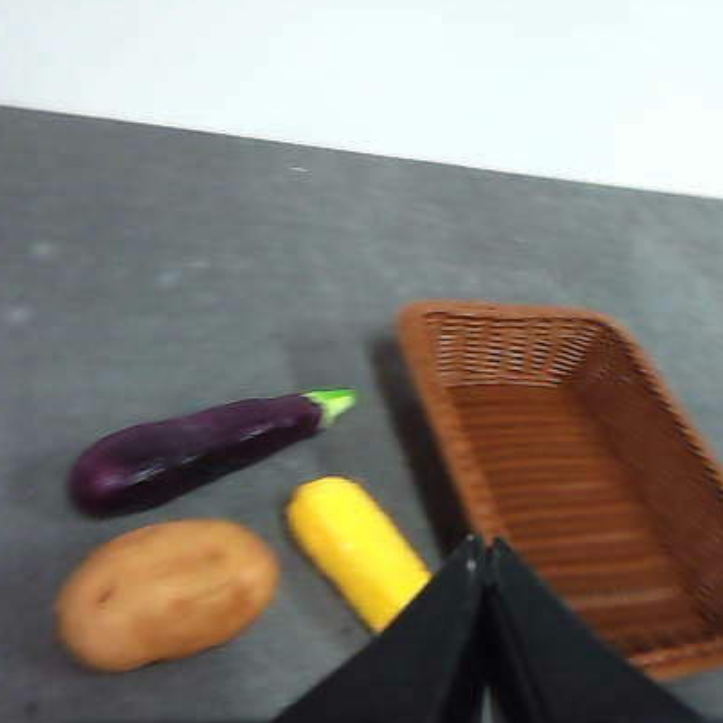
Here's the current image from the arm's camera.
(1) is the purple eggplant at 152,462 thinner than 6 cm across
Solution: Yep.
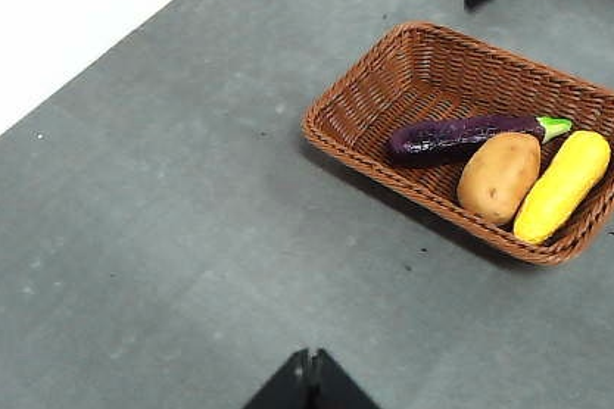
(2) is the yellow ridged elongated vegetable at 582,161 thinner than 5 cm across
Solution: Yep.
